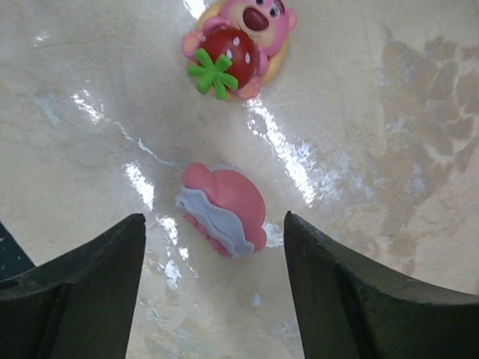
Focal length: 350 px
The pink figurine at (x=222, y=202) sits 16.5 centimeters from the camera.
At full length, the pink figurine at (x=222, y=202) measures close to 5.6 centimeters.
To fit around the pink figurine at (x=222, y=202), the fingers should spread 3.6 centimeters.
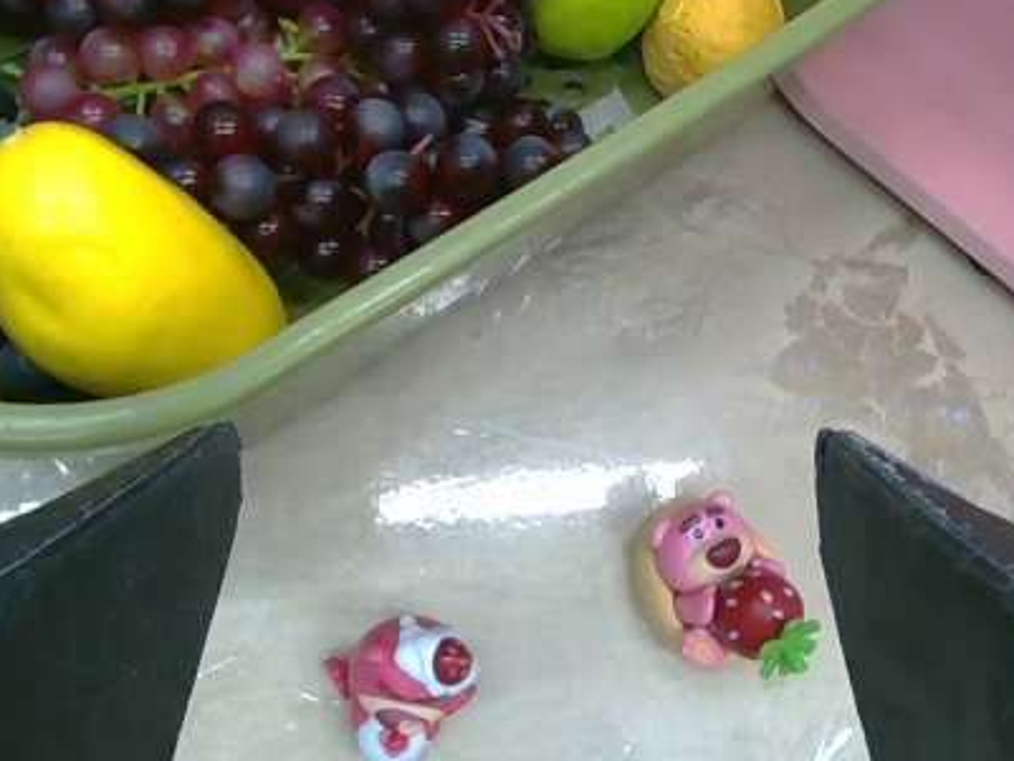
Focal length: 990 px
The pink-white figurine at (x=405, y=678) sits 29.3 centimeters from the camera.
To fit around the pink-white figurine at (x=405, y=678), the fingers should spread 3.6 centimeters.
